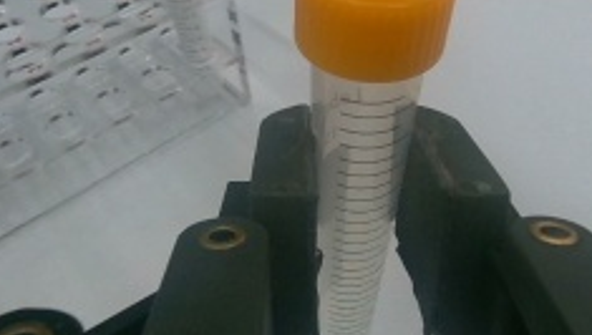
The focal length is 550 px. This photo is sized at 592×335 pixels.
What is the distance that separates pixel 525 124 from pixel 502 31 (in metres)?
0.078

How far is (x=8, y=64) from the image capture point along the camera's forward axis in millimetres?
219

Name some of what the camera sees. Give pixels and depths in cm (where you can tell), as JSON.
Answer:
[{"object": "tube", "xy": [364, 170], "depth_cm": 7.9}, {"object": "orange cap", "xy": [376, 1], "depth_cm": 5.5}, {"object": "clear rack", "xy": [21, 122]}]

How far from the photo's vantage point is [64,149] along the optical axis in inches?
9.47

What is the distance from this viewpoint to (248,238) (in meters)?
0.071

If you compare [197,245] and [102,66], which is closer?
[197,245]

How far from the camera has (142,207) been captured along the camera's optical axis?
251 millimetres

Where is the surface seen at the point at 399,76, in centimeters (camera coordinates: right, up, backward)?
(1.2, 1.1, -6.3)

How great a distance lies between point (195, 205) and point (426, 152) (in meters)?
0.180

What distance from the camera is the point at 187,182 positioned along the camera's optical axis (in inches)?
10.19

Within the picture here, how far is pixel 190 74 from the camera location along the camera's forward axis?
0.267m

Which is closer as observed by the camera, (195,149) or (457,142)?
(457,142)

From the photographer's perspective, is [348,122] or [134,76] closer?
[348,122]

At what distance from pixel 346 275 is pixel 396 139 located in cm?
3.4

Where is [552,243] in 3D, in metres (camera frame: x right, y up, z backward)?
(0.033, -0.010, -0.069)

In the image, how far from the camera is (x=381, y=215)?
0.090m

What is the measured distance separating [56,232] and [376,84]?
21.7 cm

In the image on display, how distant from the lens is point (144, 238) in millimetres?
240
